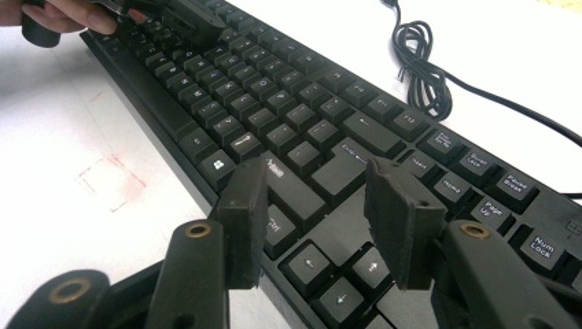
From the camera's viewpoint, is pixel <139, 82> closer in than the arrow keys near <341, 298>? Nope.
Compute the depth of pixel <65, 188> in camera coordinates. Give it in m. Close to 0.184 metres.
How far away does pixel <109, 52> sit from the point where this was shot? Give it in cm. Looks like 24.3 centimetres.
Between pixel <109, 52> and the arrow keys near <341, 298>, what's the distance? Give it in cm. I'd say 25.5 centimetres.
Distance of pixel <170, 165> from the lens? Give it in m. It's about 0.188 metres away.
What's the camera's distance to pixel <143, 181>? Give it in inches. That's 7.2 inches.
